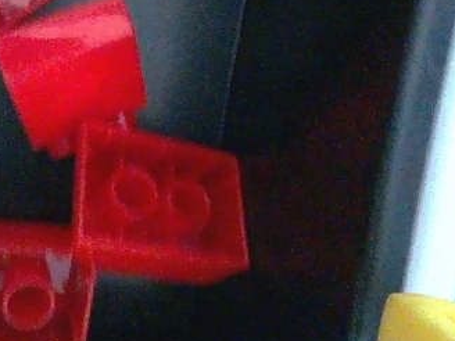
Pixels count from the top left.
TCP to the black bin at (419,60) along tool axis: 23 millimeters
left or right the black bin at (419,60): Right
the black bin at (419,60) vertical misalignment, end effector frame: 39 millimeters up
